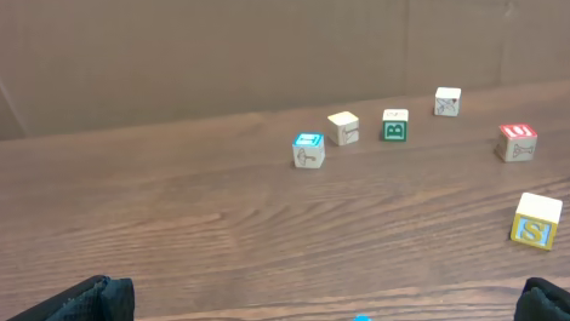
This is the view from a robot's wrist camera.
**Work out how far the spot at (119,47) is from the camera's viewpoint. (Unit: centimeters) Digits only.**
62.4

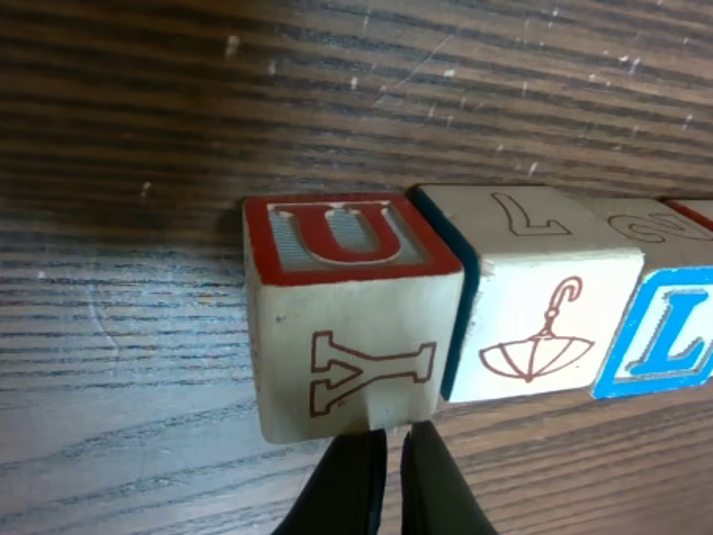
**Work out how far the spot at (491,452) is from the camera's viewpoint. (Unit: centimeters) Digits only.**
15.0

